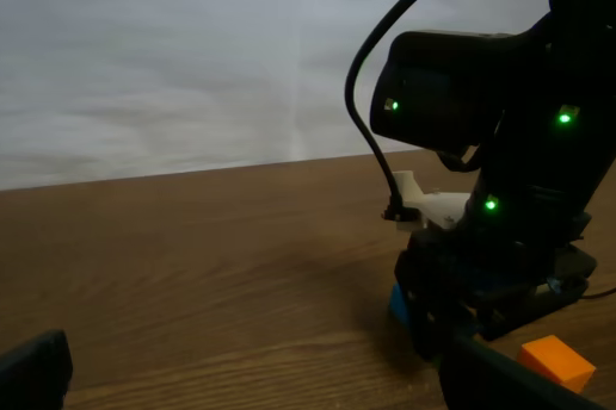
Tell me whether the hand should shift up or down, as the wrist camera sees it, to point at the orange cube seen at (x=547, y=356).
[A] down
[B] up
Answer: [A]
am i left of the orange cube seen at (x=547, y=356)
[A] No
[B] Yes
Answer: [B]
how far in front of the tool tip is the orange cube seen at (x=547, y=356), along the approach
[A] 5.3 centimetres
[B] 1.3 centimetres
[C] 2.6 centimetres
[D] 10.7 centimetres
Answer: [D]
